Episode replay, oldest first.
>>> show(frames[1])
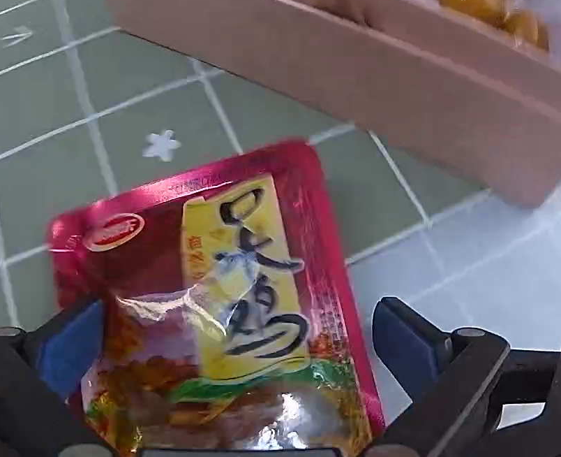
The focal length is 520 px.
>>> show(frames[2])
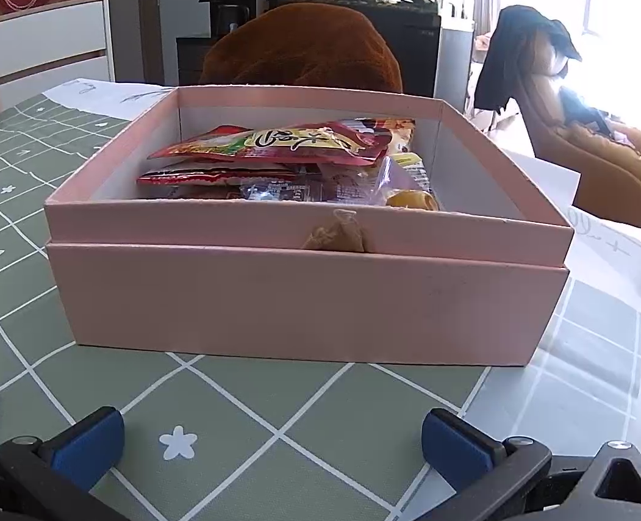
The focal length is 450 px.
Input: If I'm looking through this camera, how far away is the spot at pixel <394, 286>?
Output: 15.9 cm
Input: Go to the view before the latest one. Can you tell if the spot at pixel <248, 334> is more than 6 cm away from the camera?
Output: yes
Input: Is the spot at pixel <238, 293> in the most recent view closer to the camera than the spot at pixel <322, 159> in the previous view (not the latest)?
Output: yes
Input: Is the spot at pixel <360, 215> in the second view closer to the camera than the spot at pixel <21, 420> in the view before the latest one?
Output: no
